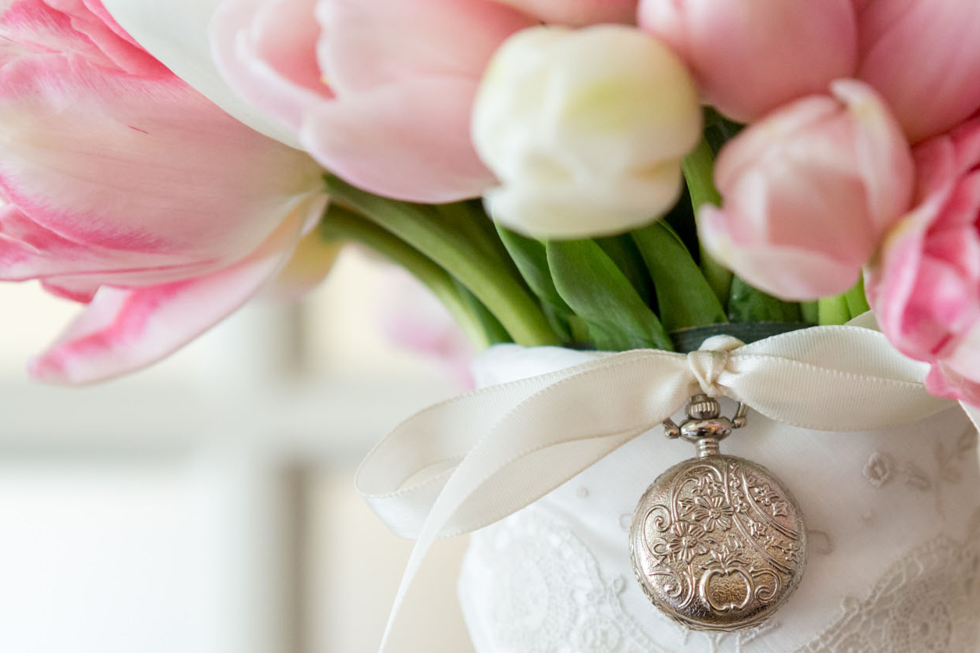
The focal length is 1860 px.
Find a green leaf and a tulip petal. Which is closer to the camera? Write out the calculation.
Green leaf: pixel (453, 257), depth ≈ 36.7 cm
Tulip petal: pixel (130, 160), depth ≈ 32.6 cm
Compare the depths: 32.6 < 36.7
Closer: tulip petal
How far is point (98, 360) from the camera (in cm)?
35.7
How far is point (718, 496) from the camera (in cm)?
34.4
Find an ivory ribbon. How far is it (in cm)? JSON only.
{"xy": [632, 401], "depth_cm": 34.3}
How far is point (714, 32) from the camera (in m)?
0.286
